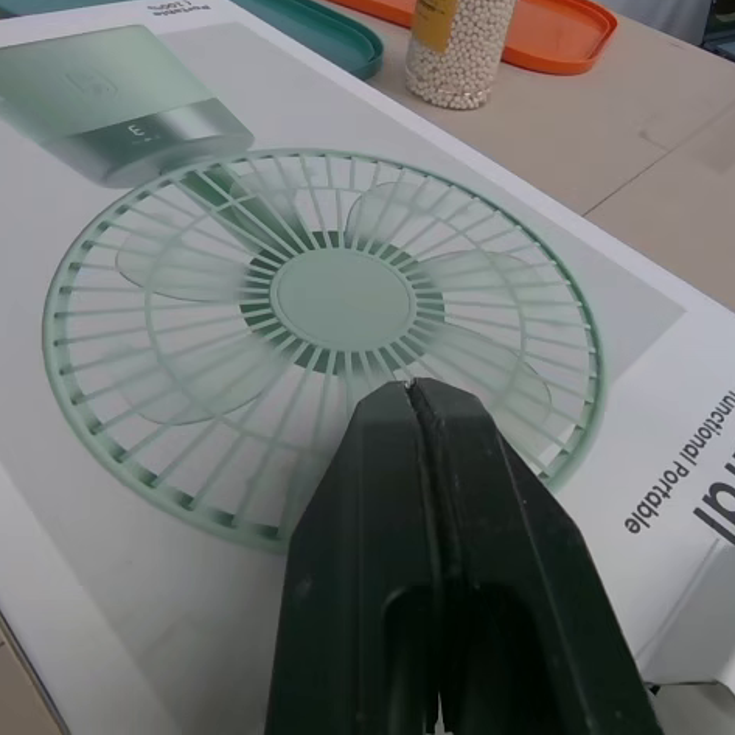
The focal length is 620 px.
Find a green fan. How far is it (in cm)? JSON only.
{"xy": [244, 296], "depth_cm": 12.4}
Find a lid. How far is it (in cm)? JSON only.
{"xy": [561, 31], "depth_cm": 50.2}
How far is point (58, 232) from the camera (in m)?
0.127
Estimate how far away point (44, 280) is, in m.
0.118
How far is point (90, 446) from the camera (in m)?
0.097
